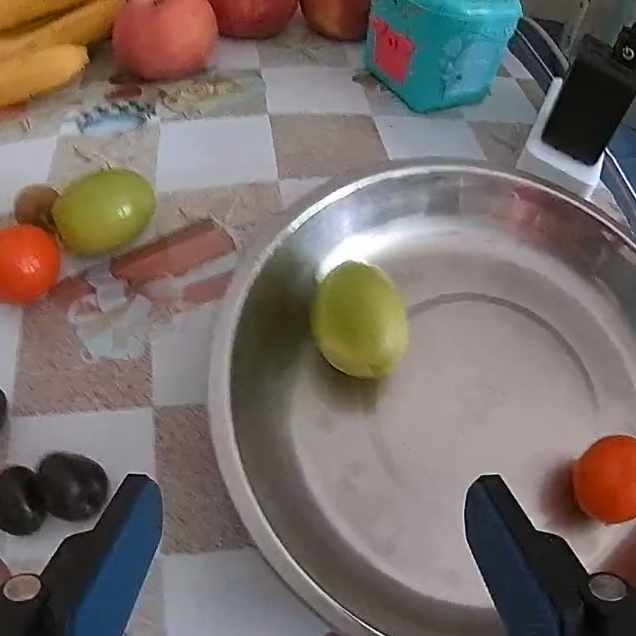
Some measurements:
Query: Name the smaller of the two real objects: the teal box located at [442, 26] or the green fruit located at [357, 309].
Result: the green fruit
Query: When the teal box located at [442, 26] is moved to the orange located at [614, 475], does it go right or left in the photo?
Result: right
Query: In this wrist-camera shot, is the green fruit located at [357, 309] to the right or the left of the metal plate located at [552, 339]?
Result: left
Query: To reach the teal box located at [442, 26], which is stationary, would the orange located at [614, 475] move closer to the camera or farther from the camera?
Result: farther
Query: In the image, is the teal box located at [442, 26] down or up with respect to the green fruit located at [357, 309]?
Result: up
